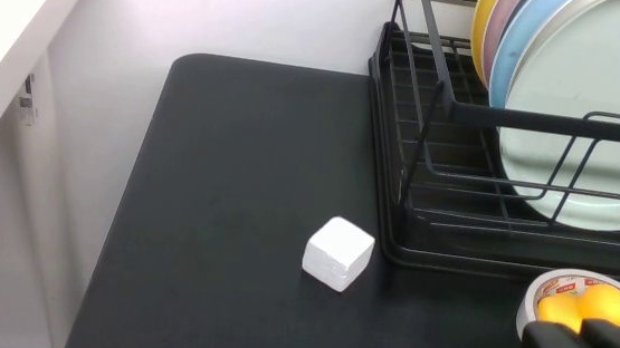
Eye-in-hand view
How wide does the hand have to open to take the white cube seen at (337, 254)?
0.041 m.

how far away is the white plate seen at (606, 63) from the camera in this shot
0.499 m.

